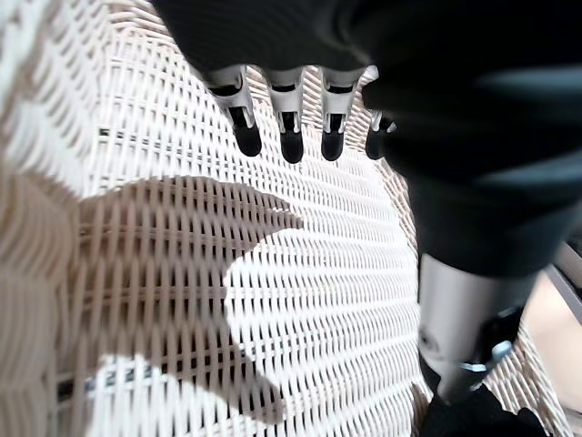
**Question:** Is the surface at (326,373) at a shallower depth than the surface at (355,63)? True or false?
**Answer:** False

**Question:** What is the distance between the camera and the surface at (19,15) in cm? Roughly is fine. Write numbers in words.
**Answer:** Eight centimetres

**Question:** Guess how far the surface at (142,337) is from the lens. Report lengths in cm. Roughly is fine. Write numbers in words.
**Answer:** Eleven centimetres

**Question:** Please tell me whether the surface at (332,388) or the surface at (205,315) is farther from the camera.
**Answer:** The surface at (332,388)

